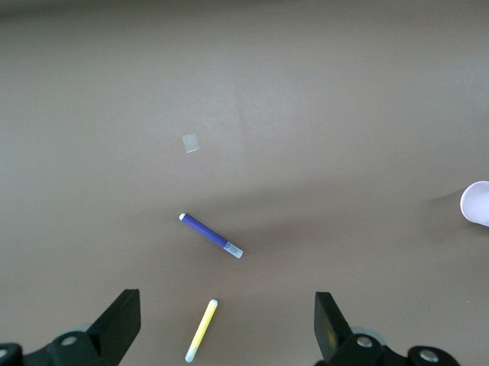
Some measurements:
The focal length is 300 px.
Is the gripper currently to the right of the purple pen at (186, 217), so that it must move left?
Yes
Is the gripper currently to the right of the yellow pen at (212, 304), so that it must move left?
Yes
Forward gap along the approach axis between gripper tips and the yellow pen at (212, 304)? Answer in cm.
About 37.2 cm.
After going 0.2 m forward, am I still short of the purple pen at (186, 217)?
Yes
